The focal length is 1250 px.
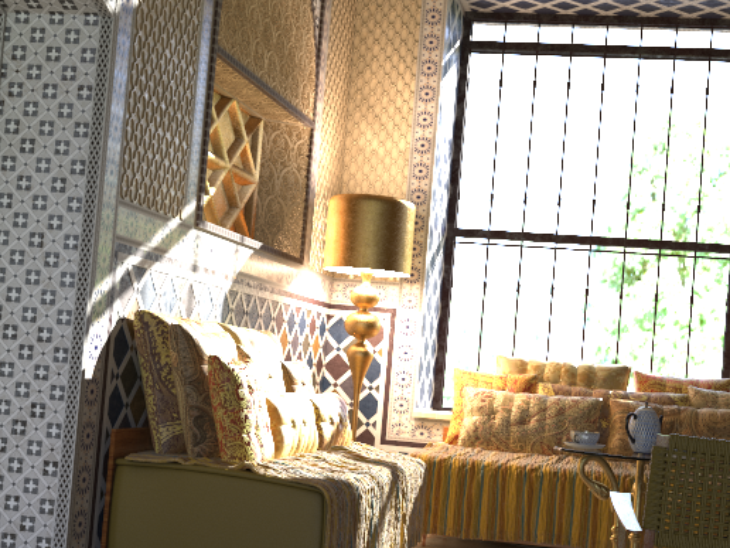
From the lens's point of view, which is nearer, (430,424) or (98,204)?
(98,204)

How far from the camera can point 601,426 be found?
10.3m

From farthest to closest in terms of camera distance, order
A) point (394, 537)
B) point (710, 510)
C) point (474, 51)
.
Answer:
point (474, 51) > point (394, 537) > point (710, 510)

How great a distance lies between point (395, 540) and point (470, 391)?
8.46 feet

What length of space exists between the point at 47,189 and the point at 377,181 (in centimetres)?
513

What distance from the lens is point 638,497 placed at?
25.4 feet

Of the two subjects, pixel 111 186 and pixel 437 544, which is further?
pixel 437 544

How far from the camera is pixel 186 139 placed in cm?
789

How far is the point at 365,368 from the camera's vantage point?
34.6 ft

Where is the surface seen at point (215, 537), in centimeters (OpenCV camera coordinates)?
(-80, 142, 672)

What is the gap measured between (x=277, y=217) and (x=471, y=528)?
2948 mm

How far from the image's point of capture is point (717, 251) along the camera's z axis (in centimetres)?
1170

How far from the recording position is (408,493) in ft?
28.3

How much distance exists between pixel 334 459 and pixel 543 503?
2.29m

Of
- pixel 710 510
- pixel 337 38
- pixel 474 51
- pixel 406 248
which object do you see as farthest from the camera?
pixel 474 51

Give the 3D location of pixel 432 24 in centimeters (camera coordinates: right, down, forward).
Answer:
(62, -227, 1154)

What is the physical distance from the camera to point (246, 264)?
9.14 m

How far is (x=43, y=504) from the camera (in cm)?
657

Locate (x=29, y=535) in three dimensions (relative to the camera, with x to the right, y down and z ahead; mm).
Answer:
(-1751, 1369, 6576)

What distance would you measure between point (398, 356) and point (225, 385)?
14.8 feet

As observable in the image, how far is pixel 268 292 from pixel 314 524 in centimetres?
330

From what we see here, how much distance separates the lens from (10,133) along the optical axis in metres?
6.81

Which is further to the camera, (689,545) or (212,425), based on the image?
(212,425)
